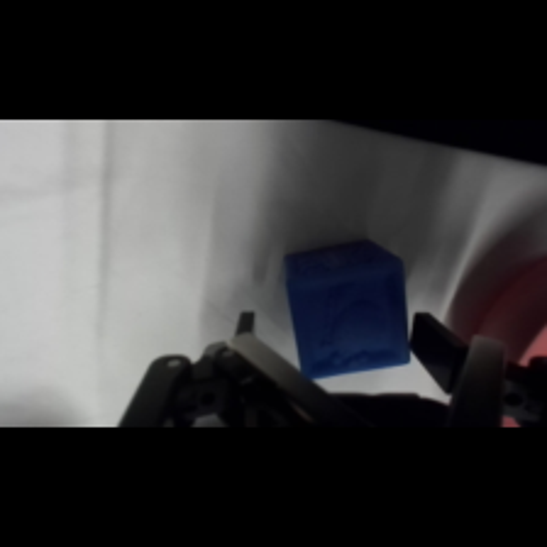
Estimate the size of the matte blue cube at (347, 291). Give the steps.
Physical size ~ 6.7 cm
Edge pixels: (340, 248), (361, 371)
Size in the image = sqrt((361 - 340)**2 + (371 - 248)**2) = 125 px
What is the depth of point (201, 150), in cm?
17.0
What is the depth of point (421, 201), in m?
0.177
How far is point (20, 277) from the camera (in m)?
0.191
